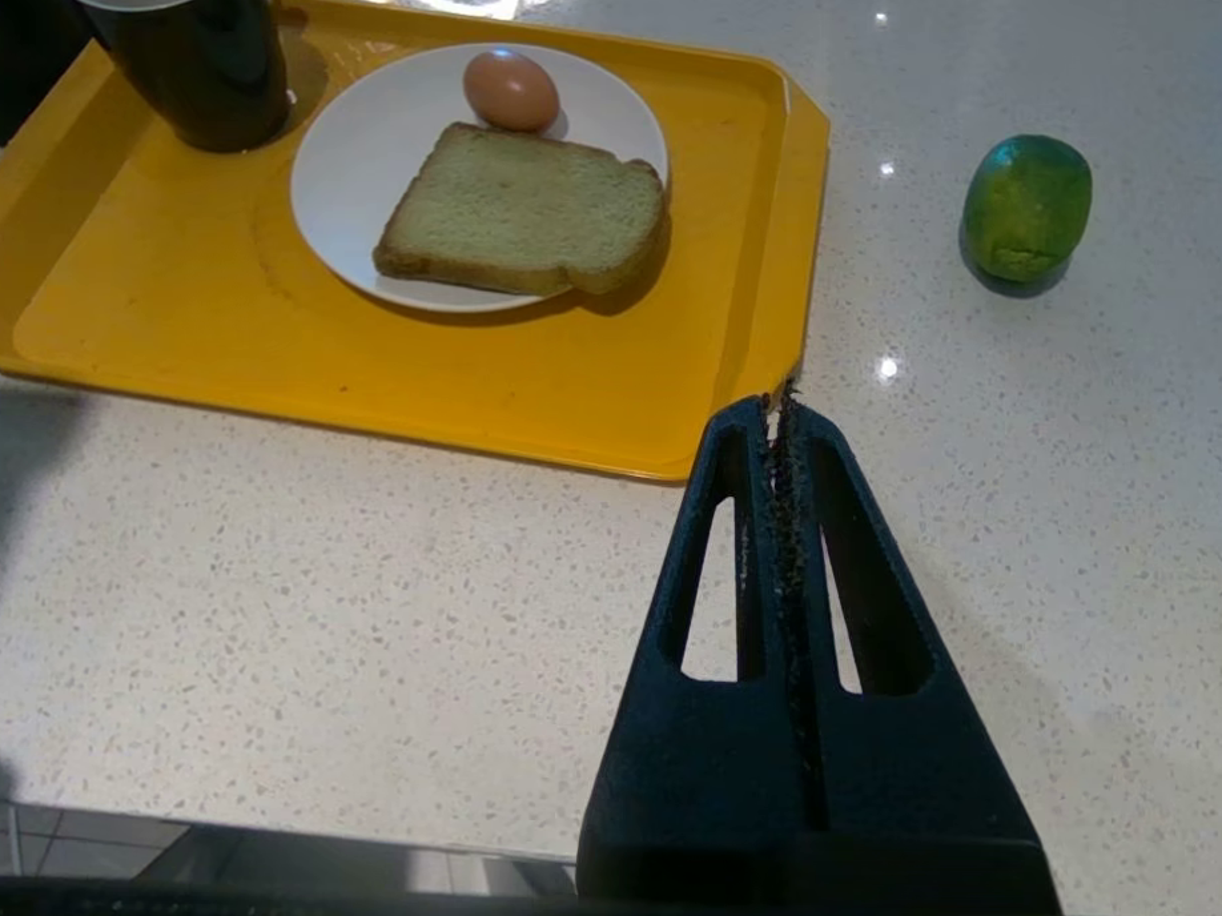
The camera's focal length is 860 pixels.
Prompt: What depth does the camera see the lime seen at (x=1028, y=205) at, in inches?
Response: approximately 16.5 inches

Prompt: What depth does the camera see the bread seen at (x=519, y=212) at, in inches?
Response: approximately 17.1 inches

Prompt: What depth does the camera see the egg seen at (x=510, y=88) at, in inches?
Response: approximately 18.4 inches

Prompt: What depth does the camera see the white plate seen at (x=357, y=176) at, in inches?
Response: approximately 18.3 inches

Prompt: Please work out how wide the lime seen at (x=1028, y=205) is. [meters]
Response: approximately 0.061 meters

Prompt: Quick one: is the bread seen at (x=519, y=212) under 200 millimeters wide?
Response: yes

